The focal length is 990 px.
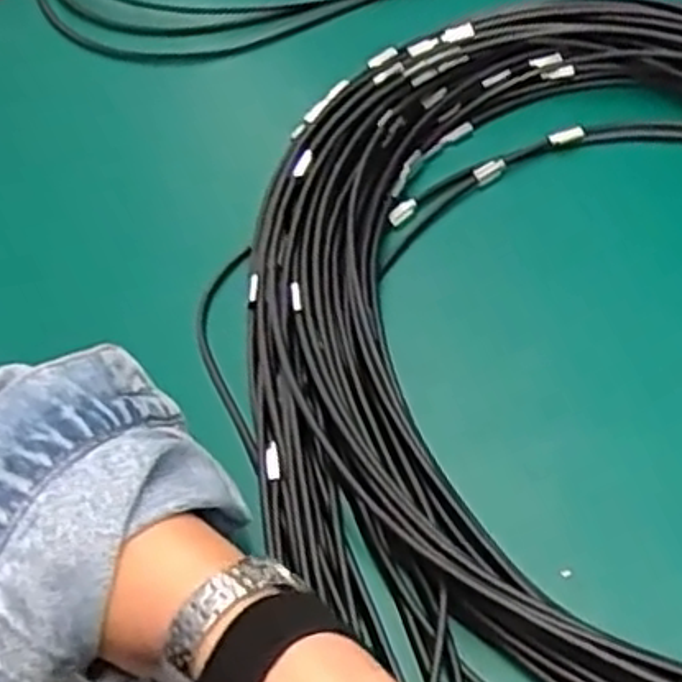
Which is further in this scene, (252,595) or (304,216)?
(304,216)

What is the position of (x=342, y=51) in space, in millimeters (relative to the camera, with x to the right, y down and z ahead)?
(2, -170, 591)

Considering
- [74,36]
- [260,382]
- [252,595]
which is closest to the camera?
[252,595]

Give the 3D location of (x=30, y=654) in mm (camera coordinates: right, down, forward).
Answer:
(-94, 96, 305)

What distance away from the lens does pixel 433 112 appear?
50.7 centimetres

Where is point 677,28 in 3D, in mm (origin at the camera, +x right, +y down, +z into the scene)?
(170, -157, 490)

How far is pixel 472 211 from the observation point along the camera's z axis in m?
0.483

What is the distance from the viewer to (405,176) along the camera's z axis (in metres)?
0.490

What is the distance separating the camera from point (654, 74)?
1.626 feet

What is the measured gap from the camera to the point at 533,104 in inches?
20.20

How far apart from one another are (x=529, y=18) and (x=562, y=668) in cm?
34.0

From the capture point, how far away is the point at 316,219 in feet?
1.494

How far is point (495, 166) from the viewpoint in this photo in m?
0.495

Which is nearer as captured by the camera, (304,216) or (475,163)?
(304,216)

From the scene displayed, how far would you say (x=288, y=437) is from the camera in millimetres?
401

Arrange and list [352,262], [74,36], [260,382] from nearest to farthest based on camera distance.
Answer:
[260,382], [352,262], [74,36]

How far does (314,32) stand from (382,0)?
4.4 centimetres

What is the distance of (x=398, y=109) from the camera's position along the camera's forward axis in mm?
501

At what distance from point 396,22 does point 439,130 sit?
11.5cm

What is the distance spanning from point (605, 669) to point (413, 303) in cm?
19.1

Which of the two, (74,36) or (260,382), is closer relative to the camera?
(260,382)

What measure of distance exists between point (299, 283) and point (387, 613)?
14.7 centimetres

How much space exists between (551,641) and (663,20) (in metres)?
0.325
